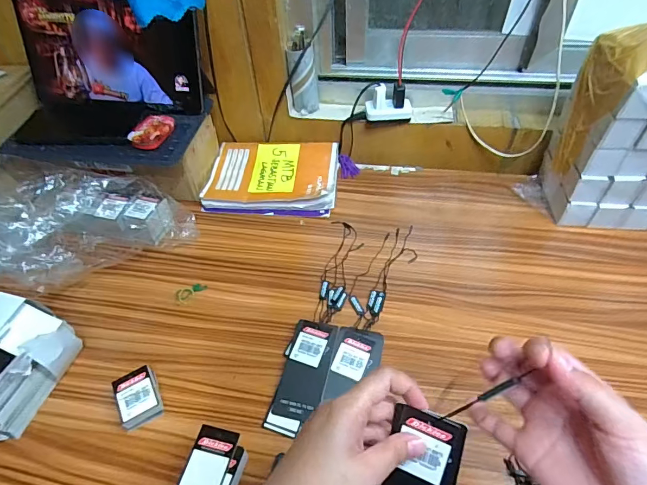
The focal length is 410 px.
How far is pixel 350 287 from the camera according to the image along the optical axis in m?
0.53

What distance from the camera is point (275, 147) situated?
700 millimetres

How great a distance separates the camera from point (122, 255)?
0.56m

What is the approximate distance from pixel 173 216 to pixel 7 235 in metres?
0.20

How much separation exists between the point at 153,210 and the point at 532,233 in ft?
1.77

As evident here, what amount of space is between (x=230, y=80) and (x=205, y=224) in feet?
0.77

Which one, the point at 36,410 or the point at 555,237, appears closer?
the point at 36,410

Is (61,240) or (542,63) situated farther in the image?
(542,63)

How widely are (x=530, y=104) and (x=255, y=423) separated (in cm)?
62.8

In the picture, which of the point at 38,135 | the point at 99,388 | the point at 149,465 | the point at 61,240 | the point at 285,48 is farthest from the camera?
the point at 38,135

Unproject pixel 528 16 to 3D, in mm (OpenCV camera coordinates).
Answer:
(292, -322, 581)

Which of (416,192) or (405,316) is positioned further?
(416,192)

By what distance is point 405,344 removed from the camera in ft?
1.56

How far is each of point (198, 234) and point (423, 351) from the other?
355 millimetres

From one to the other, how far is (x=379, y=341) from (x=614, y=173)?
1.201 feet

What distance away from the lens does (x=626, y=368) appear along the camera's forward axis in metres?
0.44

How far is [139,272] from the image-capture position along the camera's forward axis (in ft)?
1.83

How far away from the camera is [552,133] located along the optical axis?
60.7 centimetres

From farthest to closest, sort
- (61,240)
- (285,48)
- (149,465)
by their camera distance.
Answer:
1. (285,48)
2. (61,240)
3. (149,465)

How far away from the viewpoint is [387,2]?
1.990 feet

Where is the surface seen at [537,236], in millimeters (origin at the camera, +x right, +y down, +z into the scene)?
(299, -8, 572)

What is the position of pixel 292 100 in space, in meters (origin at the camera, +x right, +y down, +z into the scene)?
(-0.050, -0.231, 0.664)

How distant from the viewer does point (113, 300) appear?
541mm
